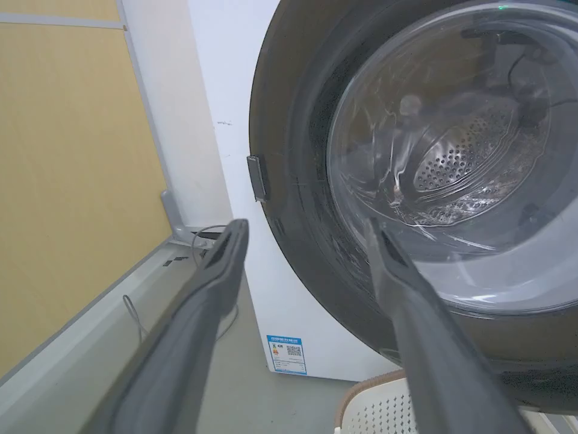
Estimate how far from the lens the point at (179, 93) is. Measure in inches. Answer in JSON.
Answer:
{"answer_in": 36.4}
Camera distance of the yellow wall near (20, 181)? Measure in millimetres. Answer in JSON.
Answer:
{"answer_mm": 669}
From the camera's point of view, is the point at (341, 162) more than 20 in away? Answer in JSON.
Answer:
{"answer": false}
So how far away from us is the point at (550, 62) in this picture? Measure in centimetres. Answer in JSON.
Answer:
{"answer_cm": 27.8}
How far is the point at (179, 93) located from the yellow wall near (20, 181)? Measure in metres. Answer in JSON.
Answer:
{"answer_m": 0.471}
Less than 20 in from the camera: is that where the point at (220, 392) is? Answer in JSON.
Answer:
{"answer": false}
